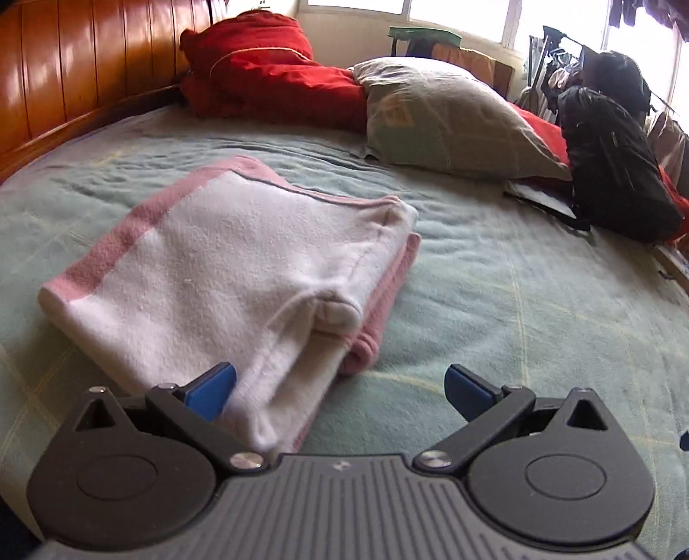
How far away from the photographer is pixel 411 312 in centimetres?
25.5

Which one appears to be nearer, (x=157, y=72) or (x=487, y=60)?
(x=157, y=72)

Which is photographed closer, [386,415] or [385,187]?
[386,415]

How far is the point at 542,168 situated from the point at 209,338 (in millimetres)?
690

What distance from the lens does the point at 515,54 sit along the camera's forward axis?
1.632 meters

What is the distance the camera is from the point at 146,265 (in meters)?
0.196

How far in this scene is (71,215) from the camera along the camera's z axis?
0.292 metres

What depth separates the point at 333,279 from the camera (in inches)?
7.17

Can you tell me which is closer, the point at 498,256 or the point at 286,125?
the point at 498,256

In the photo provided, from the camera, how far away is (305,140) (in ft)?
1.937

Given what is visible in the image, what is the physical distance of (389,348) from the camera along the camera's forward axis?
223 millimetres

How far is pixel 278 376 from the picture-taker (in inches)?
5.53

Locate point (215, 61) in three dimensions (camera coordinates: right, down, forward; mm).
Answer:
(-329, -601, 633)

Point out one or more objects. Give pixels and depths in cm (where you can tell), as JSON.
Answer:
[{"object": "green checked bedspread", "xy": [495, 310], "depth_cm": 27.4}, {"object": "black backpack", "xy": [616, 164]}, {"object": "grey-green pillow", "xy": [444, 121], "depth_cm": 54.8}]

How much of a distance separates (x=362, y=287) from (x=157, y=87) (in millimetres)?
1147

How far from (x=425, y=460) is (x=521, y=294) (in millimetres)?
297

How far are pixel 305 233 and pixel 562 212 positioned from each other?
592 mm

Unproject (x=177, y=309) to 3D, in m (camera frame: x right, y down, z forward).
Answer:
(-0.101, 0.012, 0.180)
